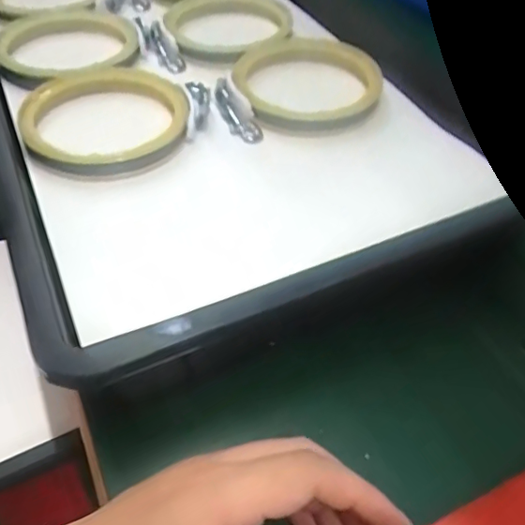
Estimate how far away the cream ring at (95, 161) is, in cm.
40.4
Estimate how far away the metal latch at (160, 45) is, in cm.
49.2
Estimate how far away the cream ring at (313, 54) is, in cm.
44.2
